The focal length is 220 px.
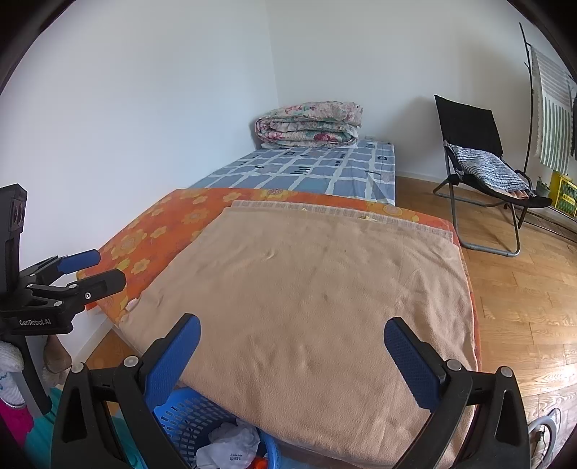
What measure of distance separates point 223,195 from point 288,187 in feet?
0.84

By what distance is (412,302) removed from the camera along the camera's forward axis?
0.34 m

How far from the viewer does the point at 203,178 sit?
1155 mm

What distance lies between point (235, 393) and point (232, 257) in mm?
292

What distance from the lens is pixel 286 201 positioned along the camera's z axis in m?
0.70

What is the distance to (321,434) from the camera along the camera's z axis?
20.7 cm

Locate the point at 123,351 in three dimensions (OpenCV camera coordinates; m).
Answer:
(-0.667, 0.401, 0.626)

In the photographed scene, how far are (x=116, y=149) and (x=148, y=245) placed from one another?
19.61 inches

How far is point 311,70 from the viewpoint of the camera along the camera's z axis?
1415 mm

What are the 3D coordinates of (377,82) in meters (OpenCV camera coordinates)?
(0.689, -1.337, 1.293)

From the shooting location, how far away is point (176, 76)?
30.24 inches

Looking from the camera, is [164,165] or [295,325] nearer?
[295,325]

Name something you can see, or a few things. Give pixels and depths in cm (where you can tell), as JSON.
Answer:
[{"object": "tan blanket", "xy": [324, 288], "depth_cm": 39.1}, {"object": "blue plastic basket", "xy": [191, 414], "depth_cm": 34.2}, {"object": "crumpled white bag", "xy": [230, 445]}, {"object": "small yellowish scrap", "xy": [366, 217], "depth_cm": 55.2}]

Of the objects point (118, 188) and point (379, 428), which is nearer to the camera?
point (379, 428)

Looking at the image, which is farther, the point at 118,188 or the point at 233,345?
the point at 118,188

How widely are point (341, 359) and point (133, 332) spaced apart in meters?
0.39

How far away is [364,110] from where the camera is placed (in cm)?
148.7

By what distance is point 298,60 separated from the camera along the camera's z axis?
1384 millimetres
